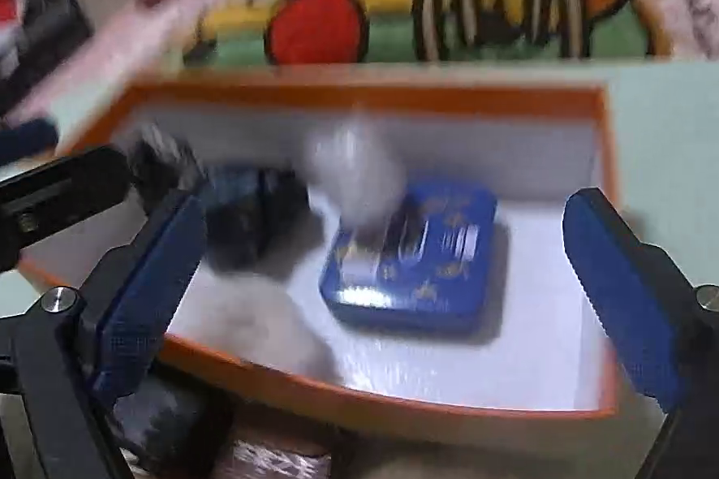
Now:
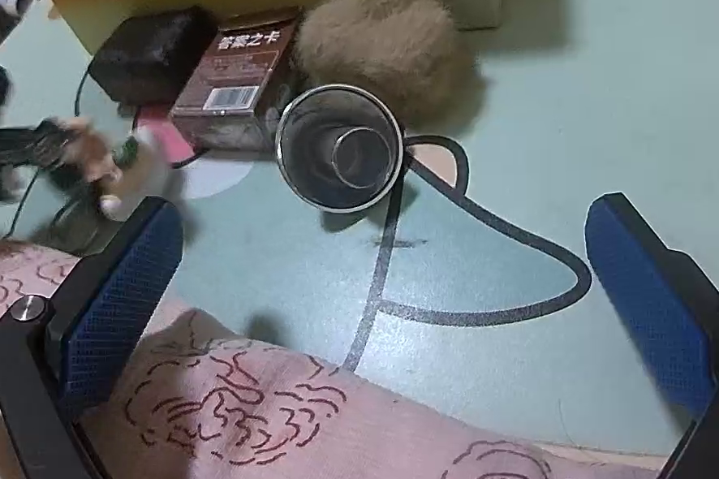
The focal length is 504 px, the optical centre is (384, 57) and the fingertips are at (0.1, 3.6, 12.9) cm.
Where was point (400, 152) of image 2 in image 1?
out of view
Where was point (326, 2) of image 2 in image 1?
[383, 466]
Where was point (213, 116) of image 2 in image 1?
out of view
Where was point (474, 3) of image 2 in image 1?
[551, 457]
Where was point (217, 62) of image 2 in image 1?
out of view
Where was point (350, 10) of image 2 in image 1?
out of view
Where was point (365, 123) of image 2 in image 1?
out of view
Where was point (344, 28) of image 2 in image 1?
out of view
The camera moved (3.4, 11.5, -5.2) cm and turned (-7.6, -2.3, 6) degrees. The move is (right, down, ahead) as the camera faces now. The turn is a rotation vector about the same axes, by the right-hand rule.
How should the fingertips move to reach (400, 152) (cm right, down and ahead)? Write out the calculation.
Match in image 1: out of view, so can't triangulate
Depth ~ 13.4 cm
Right of the camera = (x - centre x) * depth / focal length = (400 - 384) * 13.4 / 504 = 0.4 cm
Down from the camera = (y - centre y) * depth / focal length = (152 - 57) * 13.4 / 504 = 2.5 cm
From the fingertips = (right, down, depth) - fingertips = (0.4, 2.5, 13.4) - (0.1, 3.6, 12.9) = (0.3, -1.1, 0.5) cm
Between the fingers? maybe
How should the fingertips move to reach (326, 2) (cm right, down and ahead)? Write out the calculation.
Match in image 1: (383, 466)
Lens distortion: too large to triangulate
Depth ~ 16.4 cm
Right of the camera = (x - centre x) * depth / focal length = (326 - 384) * 16.4 / 504 = -1.9 cm
Down from the camera = (y - centre y) * depth / focal length = (2 - 57) * 16.4 / 504 = -1.8 cm
From the fingertips = (right, down, depth) - fingertips = (-1.9, -1.8, 16.4) - (0.1, 3.6, 12.9) = (-2.0, -5.4, 3.5) cm
Between the fingers? no
